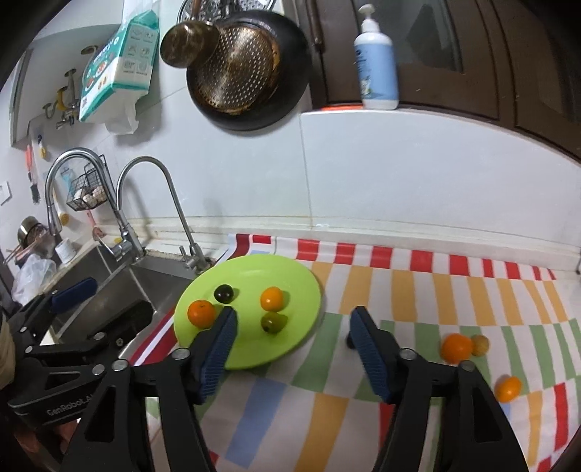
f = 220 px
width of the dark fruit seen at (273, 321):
3.0 centimetres.
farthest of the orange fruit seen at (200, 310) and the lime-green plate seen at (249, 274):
The lime-green plate.
